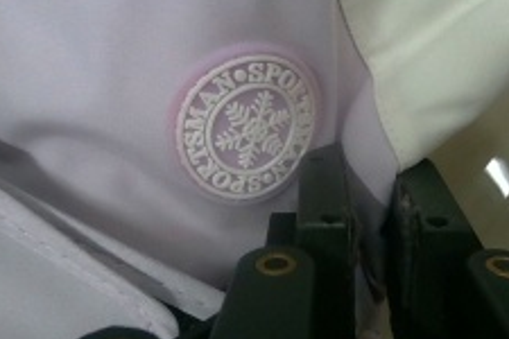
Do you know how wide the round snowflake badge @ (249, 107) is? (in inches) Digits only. 0.9
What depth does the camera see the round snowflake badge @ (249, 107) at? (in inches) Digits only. 3.5
